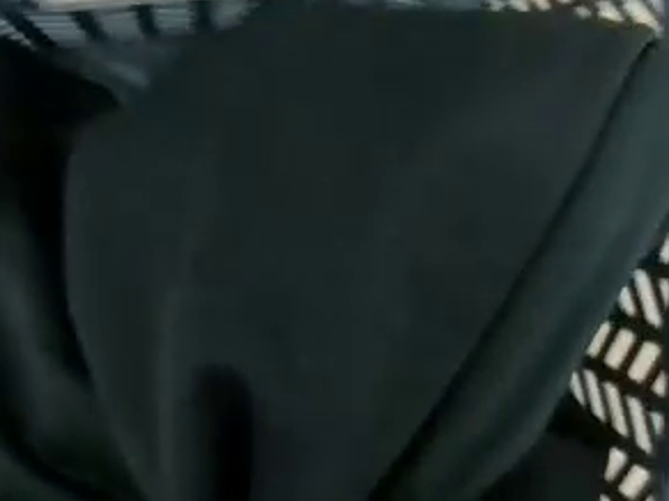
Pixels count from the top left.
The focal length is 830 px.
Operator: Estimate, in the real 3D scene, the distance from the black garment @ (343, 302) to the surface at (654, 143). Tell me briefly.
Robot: 6.2 cm
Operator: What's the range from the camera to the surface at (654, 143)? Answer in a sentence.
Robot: The depth is 13.9 cm.
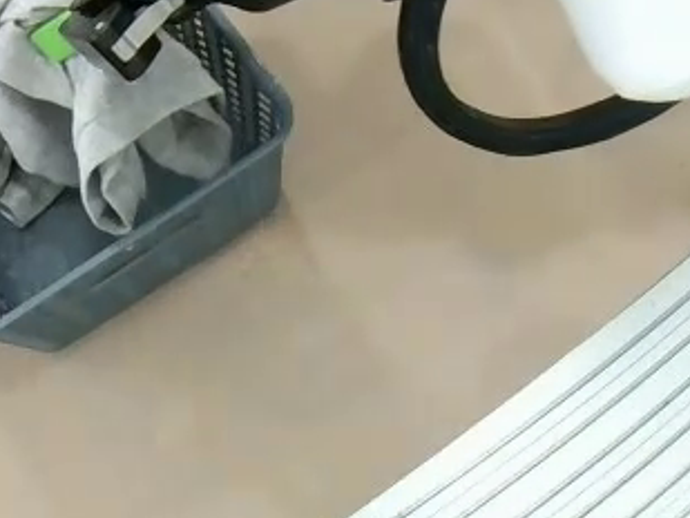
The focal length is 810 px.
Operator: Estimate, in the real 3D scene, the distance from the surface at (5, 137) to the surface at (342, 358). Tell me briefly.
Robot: 25.7 cm
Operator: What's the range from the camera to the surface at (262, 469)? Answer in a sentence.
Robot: The depth is 50.0 cm.
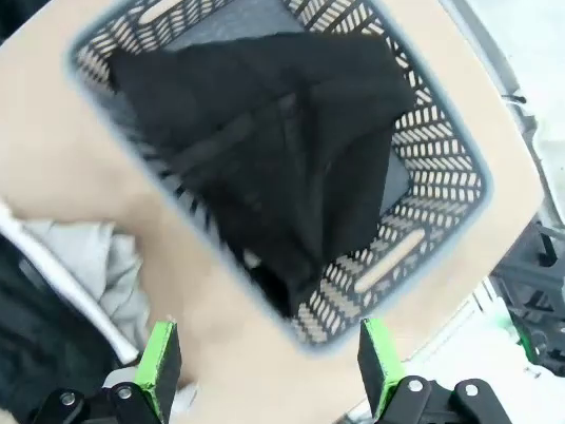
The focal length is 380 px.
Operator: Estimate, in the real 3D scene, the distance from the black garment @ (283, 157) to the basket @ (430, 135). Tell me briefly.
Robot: 16.3 cm
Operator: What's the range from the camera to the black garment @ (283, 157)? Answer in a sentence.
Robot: The depth is 24.9 cm.
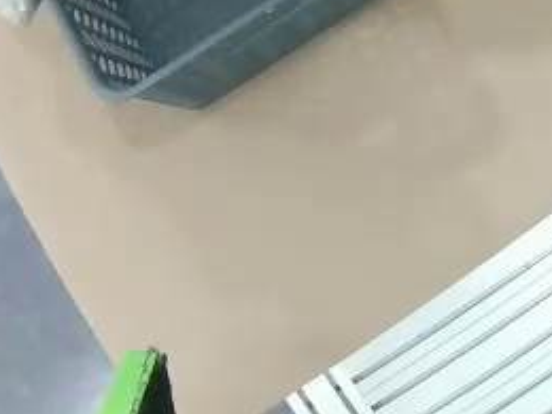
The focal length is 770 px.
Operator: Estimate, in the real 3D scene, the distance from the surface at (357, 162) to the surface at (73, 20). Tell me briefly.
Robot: 21.1 cm
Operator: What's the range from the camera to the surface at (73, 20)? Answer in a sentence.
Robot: The depth is 44.2 cm.
